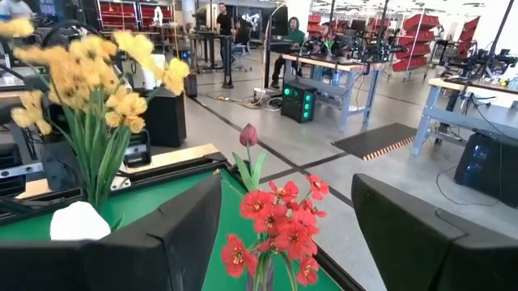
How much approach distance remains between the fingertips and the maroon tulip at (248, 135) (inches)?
about 15.1 inches

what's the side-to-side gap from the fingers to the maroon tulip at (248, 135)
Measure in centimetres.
2.6 centimetres to the left

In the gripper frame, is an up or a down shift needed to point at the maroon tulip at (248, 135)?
down

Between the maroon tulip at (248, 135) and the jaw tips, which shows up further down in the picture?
the jaw tips

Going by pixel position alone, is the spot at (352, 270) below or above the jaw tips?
below

